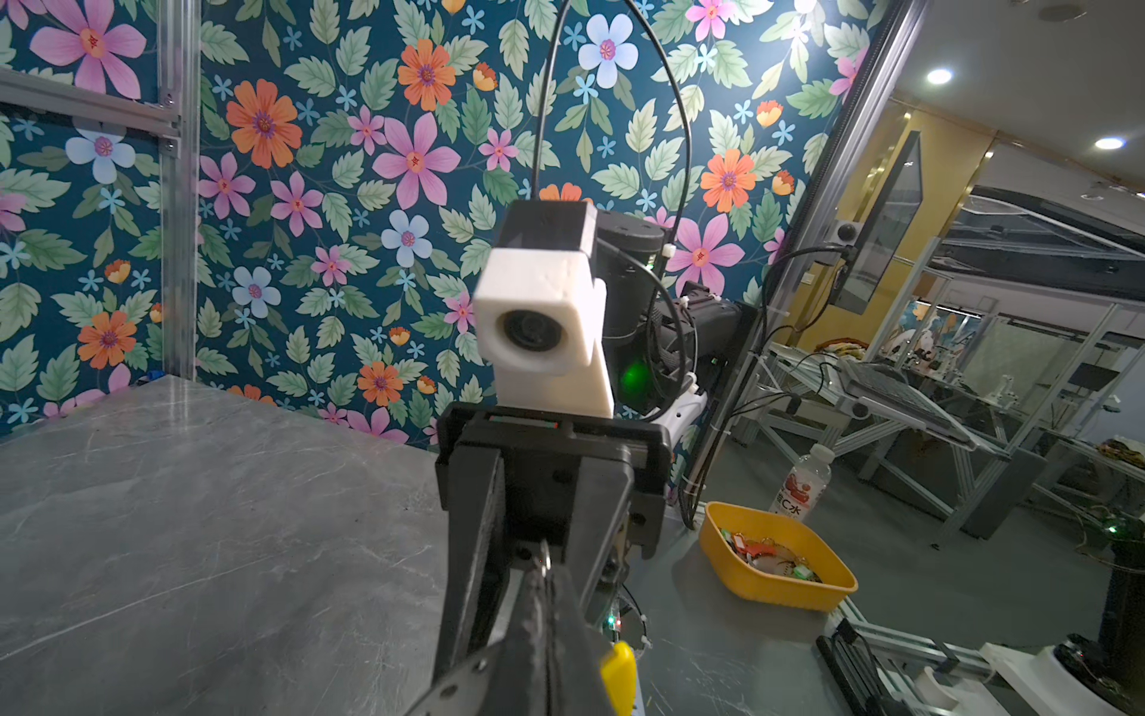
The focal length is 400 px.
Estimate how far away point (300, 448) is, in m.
0.66
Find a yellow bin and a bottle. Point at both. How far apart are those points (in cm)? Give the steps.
Yellow bin: at (761, 588), depth ~ 63.5 cm
Bottle: at (808, 475), depth ~ 81.4 cm
Difference in the image plane ~ 22.6 cm
Depth difference = 81.4 - 63.5 = 17.9 cm
Straight-line distance = sqrt(difference in the image plane**2 + depth difference**2) = sqrt(22.6**2 + 17.9**2) = 28.8 cm
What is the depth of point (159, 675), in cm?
35.3
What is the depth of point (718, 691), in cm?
49.9
